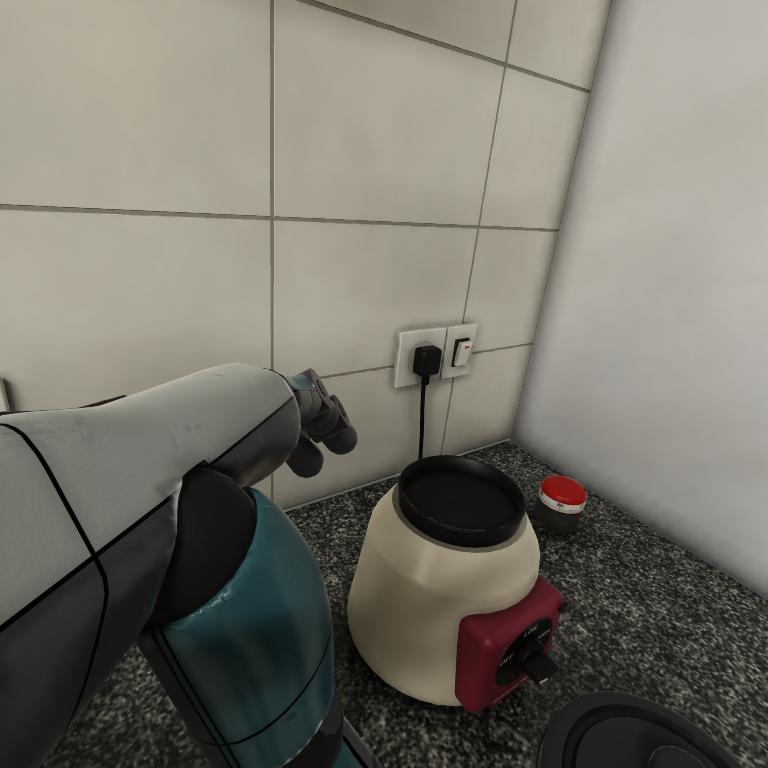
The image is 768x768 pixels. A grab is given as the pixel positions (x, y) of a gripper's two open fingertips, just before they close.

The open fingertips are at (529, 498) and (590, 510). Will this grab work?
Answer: Yes

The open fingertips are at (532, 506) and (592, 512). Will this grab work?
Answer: Yes

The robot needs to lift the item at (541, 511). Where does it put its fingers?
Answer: [[530, 493], [590, 514]]

